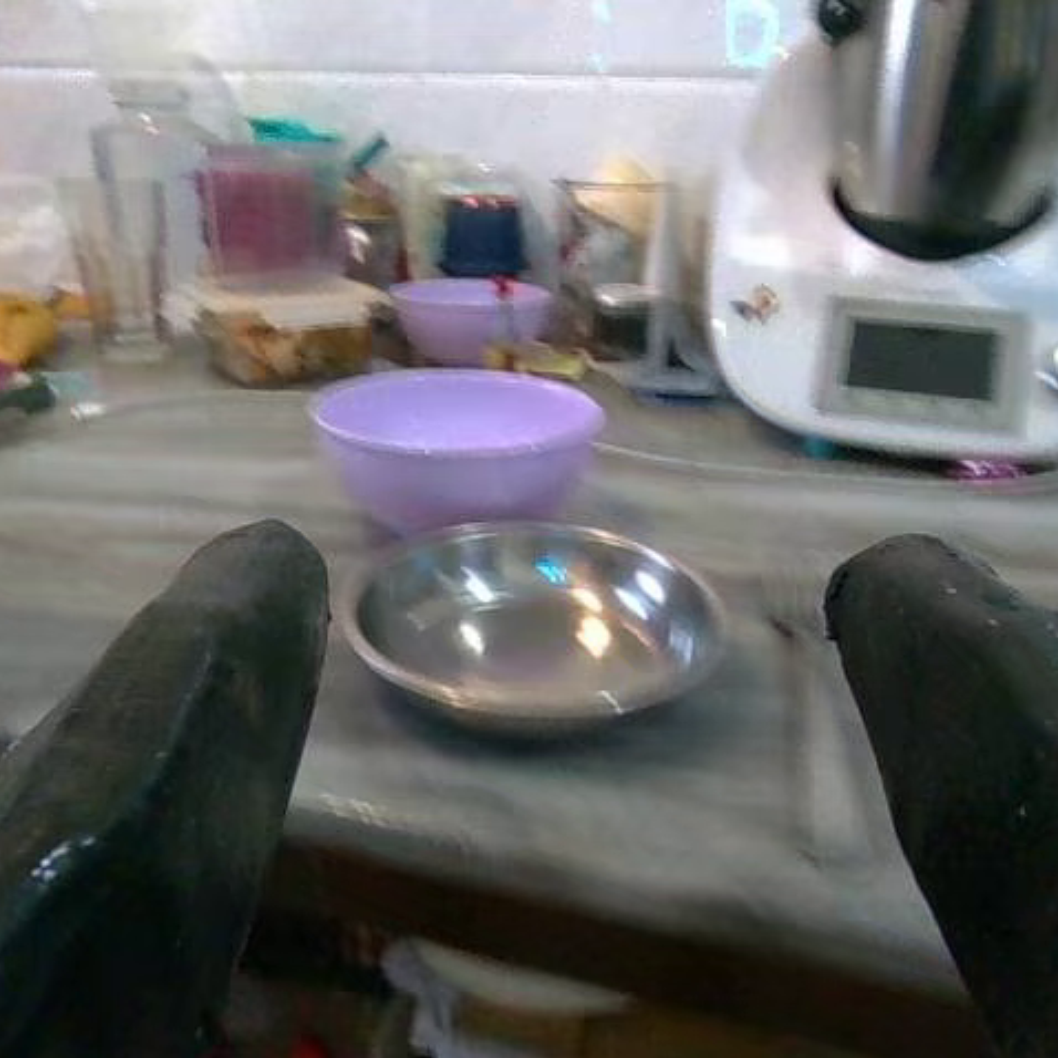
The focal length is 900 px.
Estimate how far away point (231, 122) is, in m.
0.915
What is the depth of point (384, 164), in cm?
89.3
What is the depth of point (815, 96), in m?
0.654
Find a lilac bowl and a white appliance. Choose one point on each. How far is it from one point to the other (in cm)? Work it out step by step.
Lilac bowl: pixel (476, 419), depth ≈ 50.0 cm
White appliance: pixel (1028, 348), depth ≈ 55.5 cm
Offset in the image plane ≈ 34.7 cm
Depth offset = 55.5 - 50.0 = 5.5 cm
Straight-line distance = √(offset in the image plane² + depth offset²) = √(34.7² + 5.5²) = 35.1 cm
